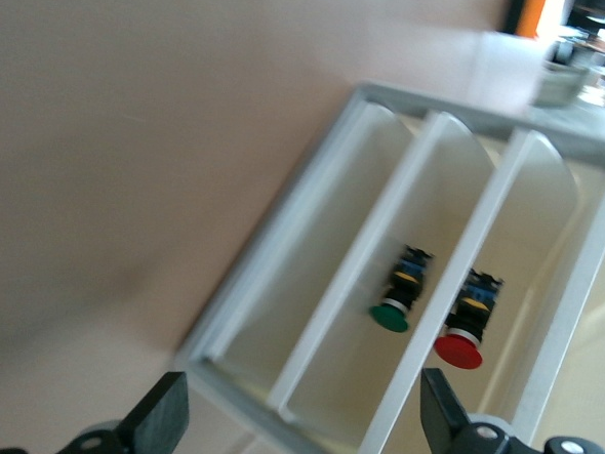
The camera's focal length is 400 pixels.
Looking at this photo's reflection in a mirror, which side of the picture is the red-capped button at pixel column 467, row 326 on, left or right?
left
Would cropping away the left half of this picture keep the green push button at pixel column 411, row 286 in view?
yes
